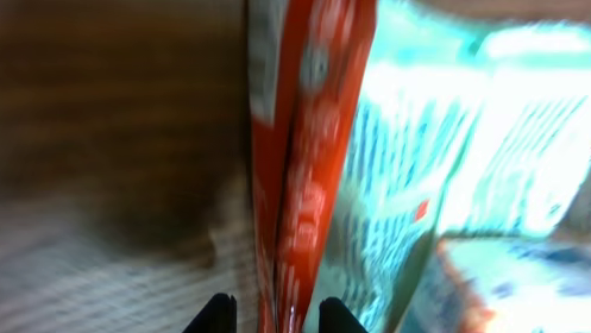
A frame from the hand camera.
the spot at <345, 236> depth (inches) = 3.5
the spot at <20, 184> distance from viewpoint (inches) = 3.1
true distance the spot at <345, 236> to the spot at <551, 145> (inches) = 2.2
the spot at <551, 145> z distance from camera (inches) = 3.7
the spot at <96, 70> z distance from camera (inches) = 3.0
